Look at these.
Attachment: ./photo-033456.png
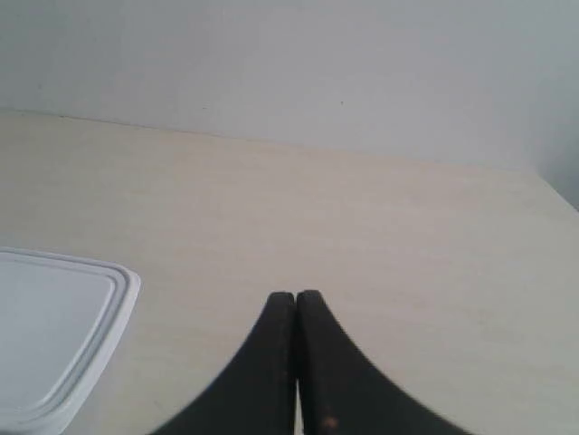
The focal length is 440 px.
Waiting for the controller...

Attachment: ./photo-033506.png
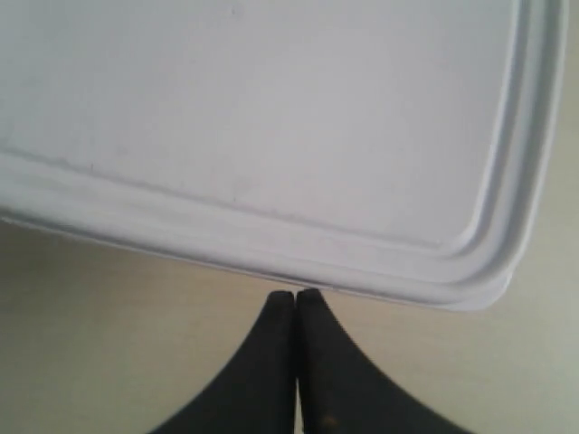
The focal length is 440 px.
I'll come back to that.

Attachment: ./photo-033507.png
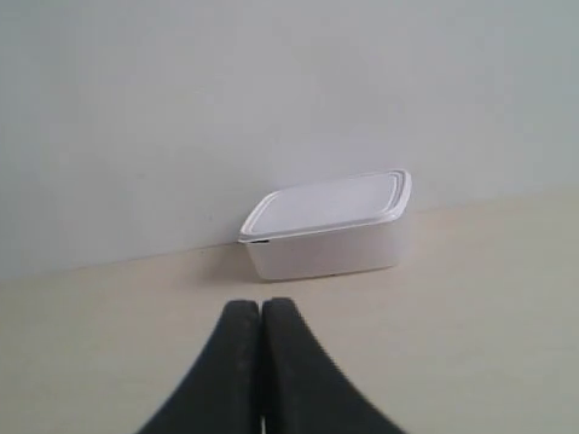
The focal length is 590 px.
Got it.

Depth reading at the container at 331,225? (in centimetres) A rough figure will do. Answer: 62 cm.
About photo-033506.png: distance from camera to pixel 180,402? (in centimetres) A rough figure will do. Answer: 16 cm.
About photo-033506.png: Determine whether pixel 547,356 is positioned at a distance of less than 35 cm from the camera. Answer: Yes.
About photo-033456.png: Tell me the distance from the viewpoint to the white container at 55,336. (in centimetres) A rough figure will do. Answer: 28 cm.
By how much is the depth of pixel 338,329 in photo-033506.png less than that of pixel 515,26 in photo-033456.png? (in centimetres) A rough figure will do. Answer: 50 cm.
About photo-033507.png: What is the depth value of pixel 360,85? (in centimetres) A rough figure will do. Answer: 66 cm.
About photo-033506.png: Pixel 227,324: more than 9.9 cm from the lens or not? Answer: Yes.
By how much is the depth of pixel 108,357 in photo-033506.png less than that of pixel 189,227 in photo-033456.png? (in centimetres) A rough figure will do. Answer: 31 cm.
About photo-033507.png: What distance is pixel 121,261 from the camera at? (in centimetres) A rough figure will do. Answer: 87 cm.
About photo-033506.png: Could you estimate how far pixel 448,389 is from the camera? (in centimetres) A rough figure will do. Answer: 18 cm.
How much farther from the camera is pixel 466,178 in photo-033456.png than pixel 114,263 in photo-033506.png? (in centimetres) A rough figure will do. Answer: 51 cm.
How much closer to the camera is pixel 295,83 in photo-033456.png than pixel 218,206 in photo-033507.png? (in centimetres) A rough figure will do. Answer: 14 cm.
